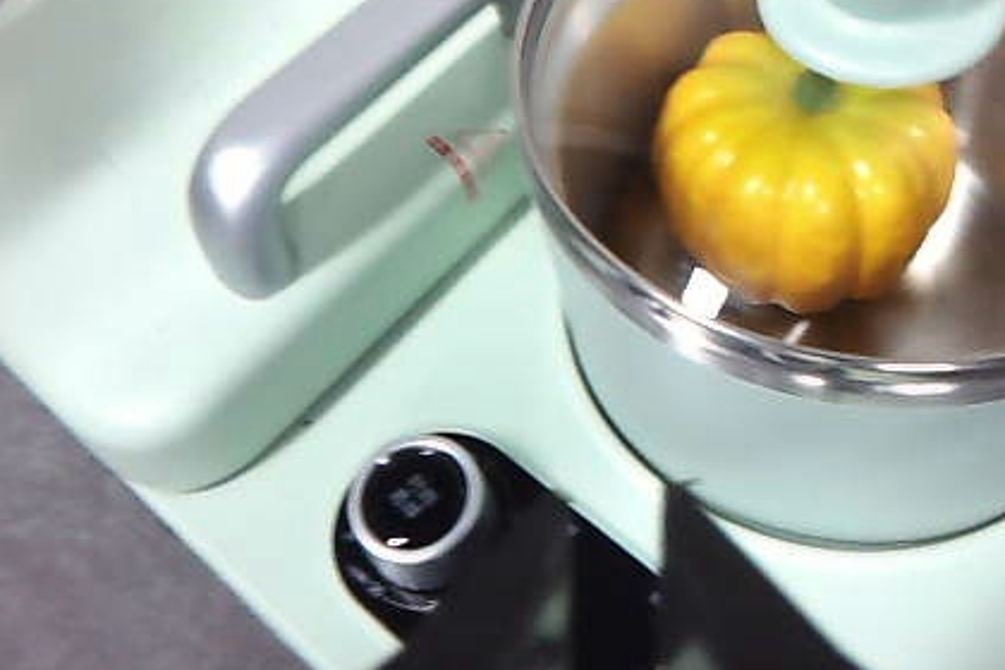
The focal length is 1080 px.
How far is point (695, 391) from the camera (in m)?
0.22
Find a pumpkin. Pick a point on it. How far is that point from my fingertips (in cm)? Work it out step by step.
Where the fingertips would meet: pixel (618, 525), depth ≈ 12.3 cm
Pumpkin: pixel (807, 185), depth ≈ 26.4 cm
Ahead = object depth − fingertip depth = 26.4 − 12.3 = 14.1 cm
Right of the fingertips ≈ 4.7 cm
Down from the fingertips ≈ -5.0 cm
Total distance = √(ahead² + right² + down²) = √(14.1² + 4.7² + (-5.0)²) = 15.7 cm
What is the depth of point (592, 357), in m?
0.27
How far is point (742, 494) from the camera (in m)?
0.26
